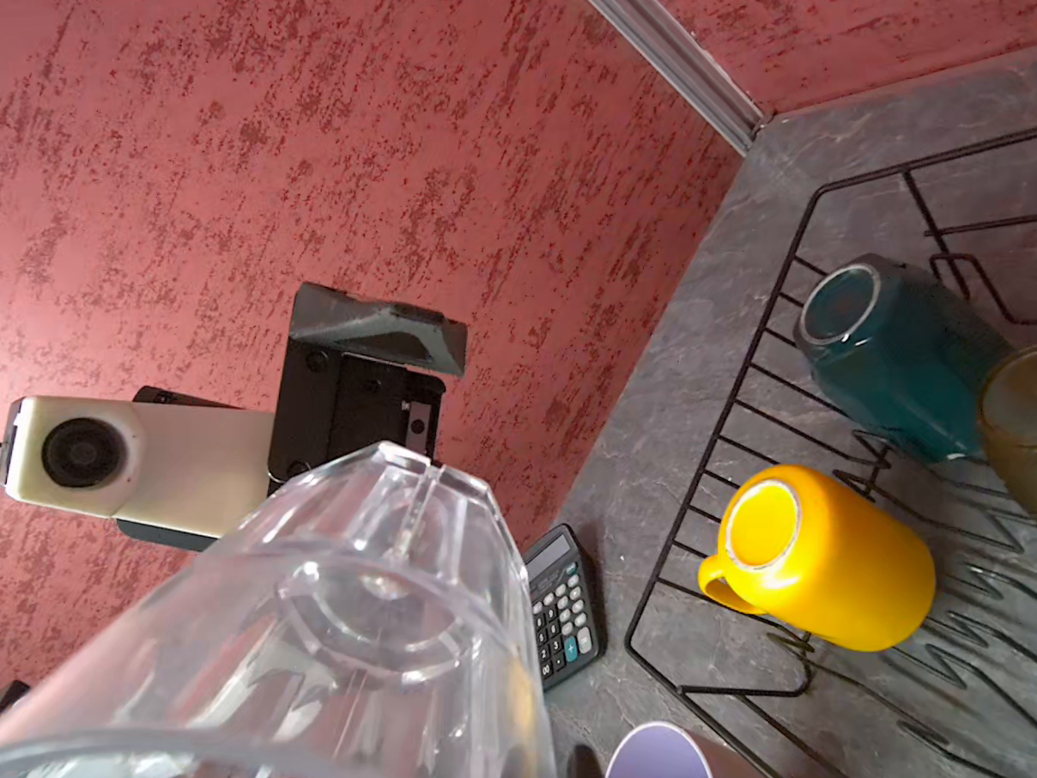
Input: As a diptych made by cutting this image in two, which panel omits the yellow mug at (815, 560), left or right?
Output: left
Input: Where would you grab the yellow mug at (815, 560), its left or right side, to pull it out toward the nearest side edge of the image?
Output: right
